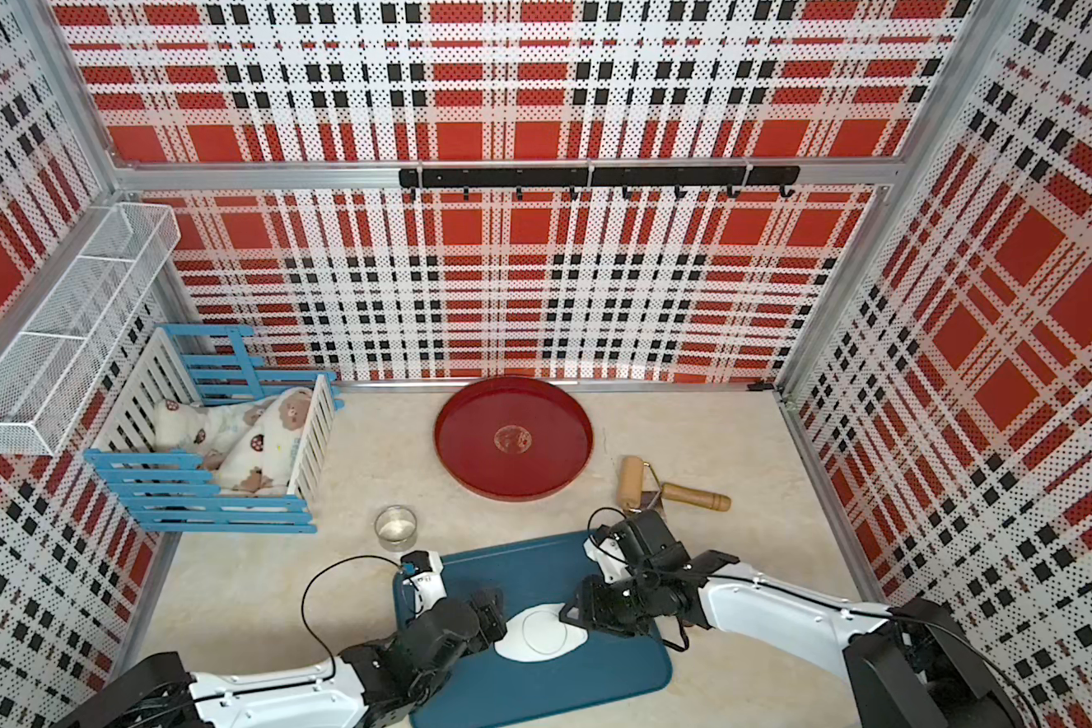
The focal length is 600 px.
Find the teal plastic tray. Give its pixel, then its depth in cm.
(401, 585), 94.7 cm
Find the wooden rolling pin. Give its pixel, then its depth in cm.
(640, 489), 105.2 cm
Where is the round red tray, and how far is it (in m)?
(523, 439), 1.143 m
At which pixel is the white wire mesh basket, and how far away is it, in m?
(32, 394), 0.705 m
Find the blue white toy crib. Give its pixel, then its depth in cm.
(189, 436), 105.9 cm
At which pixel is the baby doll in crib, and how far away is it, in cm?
(249, 445), 105.5 cm
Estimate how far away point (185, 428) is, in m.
1.05
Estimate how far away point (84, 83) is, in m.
0.82
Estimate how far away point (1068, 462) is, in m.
0.69
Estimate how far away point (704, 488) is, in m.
1.07
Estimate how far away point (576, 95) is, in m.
0.84
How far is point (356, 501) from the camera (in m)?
1.06
